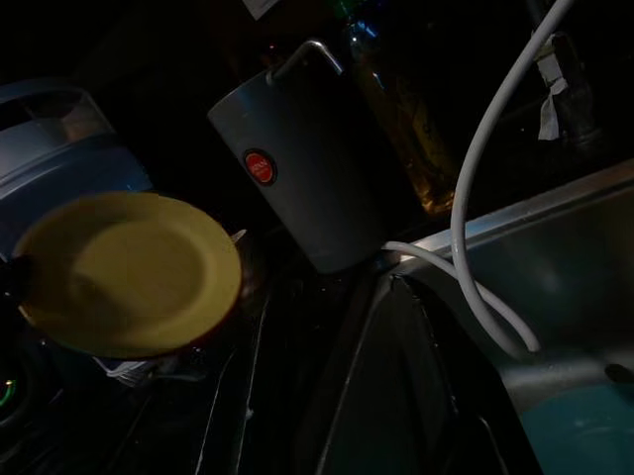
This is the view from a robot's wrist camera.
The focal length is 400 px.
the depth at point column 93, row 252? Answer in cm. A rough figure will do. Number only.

39

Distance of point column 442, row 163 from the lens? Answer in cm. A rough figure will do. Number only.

46

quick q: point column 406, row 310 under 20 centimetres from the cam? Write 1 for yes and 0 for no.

1

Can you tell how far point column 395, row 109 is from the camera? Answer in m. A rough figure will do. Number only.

0.44

